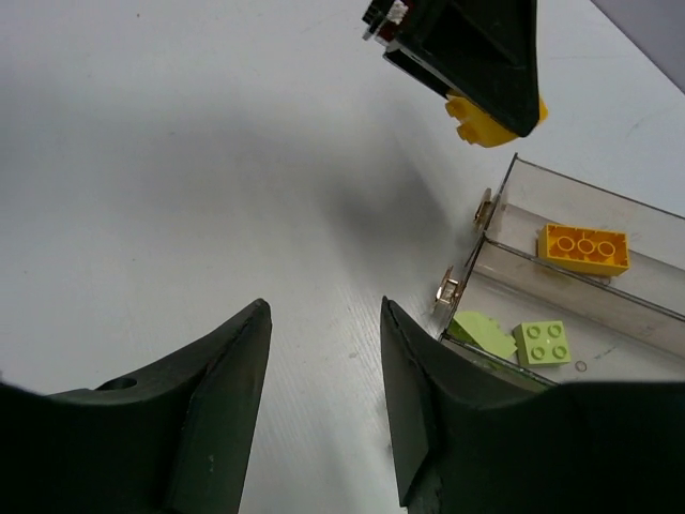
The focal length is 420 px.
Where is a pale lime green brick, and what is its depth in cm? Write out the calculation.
Position in the image: (541, 342)
Opposite edges: (541, 322), (543, 365)
Span in the image = √((543 - 541)² + (365 - 322)²) = 43 px
True span ≈ 3.2 cm
Depth = focal length · true span / span in the image = 420 · 3.2 / 43 = 31.3 cm
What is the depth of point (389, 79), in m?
0.451
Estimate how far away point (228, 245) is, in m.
0.386
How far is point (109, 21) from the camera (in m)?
0.516
